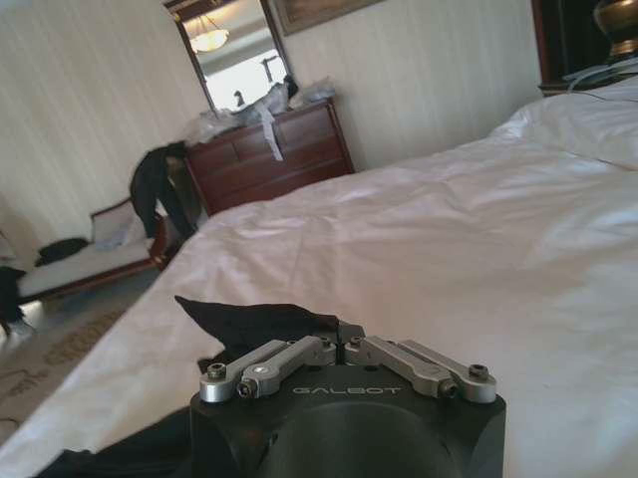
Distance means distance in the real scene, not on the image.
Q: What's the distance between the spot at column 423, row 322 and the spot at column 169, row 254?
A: 2.73 metres.
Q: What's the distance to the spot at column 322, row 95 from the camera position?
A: 2.61 metres.
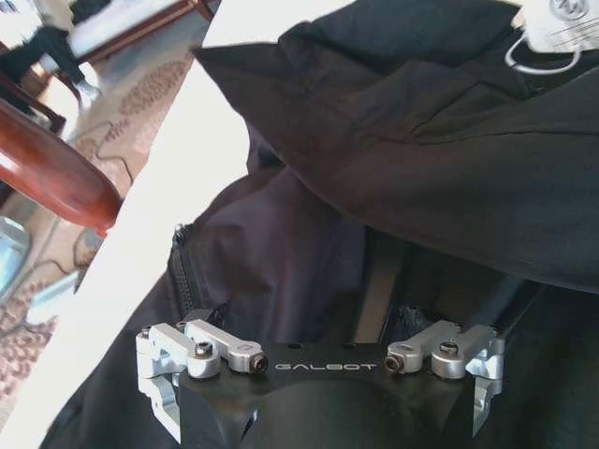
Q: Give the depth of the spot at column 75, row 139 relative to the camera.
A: 2.58 metres.
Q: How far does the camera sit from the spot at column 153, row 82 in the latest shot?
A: 2.55 metres.
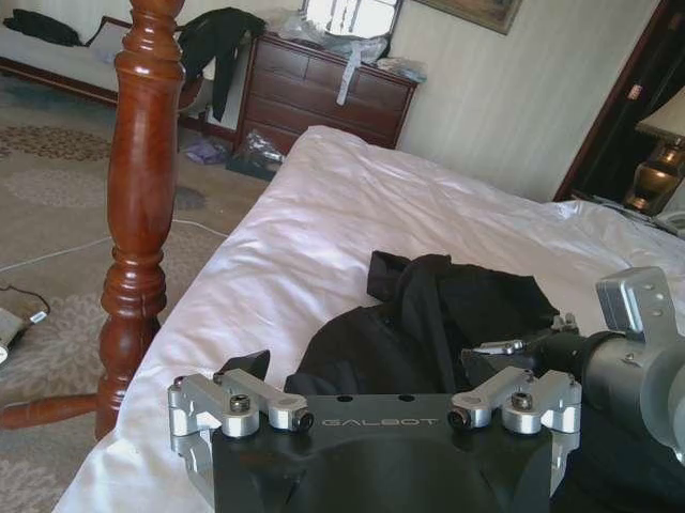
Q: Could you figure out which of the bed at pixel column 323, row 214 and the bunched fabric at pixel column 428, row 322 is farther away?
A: The bed.
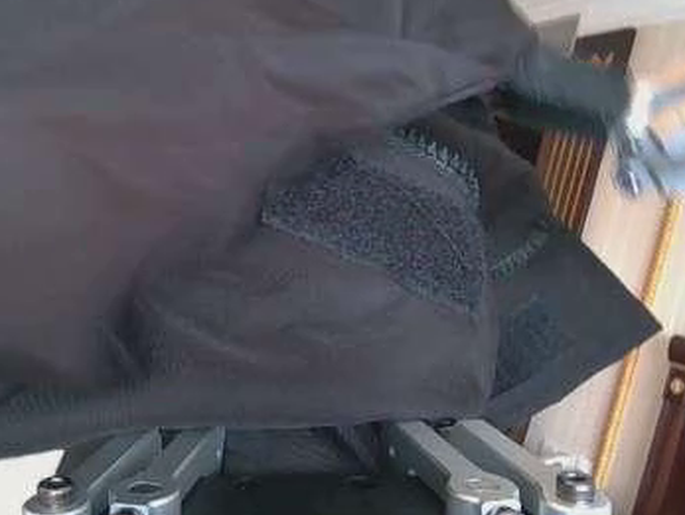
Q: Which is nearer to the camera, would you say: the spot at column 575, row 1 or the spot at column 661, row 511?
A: The spot at column 661, row 511.
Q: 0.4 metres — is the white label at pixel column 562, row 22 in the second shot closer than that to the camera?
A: Yes.
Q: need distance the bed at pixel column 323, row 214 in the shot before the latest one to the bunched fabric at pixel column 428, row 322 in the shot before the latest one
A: 0.41 metres.
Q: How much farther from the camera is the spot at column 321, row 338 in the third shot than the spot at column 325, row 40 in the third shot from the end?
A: 0.17 metres.
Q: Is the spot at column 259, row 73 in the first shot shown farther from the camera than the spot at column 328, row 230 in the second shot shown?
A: Yes.
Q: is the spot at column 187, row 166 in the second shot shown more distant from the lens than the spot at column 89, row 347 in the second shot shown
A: Yes.
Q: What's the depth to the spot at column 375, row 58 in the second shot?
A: 0.27 metres.
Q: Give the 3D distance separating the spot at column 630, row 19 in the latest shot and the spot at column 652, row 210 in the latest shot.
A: 0.81 metres.
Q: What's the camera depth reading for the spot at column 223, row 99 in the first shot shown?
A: 3.08 metres.
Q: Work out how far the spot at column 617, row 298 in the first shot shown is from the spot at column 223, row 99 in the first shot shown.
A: 3.11 metres.
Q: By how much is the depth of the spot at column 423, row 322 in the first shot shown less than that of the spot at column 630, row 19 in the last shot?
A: 2.59 metres.
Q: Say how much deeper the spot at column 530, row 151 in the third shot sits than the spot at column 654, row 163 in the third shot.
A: 1.23 metres.
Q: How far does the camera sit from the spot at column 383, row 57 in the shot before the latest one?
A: 3.12 metres.
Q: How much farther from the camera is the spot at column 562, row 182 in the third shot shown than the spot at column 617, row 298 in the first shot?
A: 3.24 metres.
